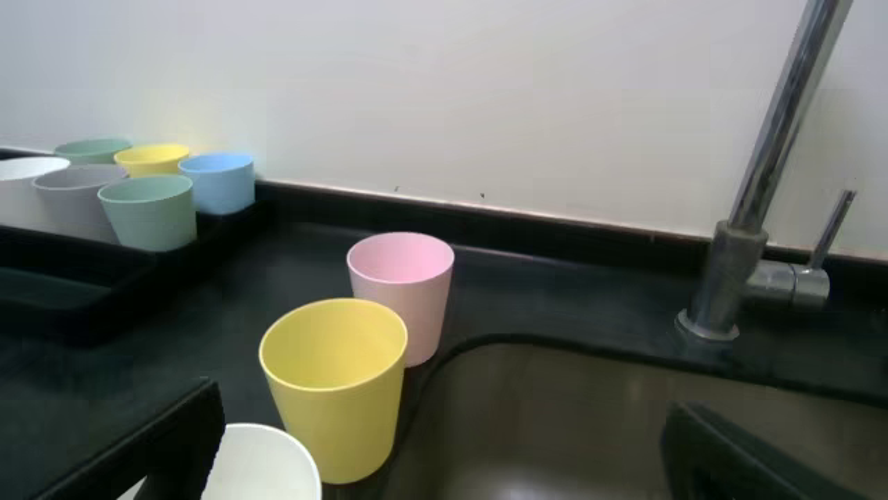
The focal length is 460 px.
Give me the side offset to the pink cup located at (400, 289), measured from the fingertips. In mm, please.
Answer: left by 31 millimetres
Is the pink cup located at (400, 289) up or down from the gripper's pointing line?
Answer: down
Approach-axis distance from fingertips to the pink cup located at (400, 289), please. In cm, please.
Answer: about 18 centimetres
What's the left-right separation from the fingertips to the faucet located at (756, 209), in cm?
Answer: right by 23 centimetres
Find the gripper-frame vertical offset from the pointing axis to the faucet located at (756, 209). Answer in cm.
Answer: down by 6 centimetres
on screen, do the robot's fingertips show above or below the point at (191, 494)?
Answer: above
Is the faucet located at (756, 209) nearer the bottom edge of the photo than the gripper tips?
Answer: no
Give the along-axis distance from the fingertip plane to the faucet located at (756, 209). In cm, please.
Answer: about 25 centimetres
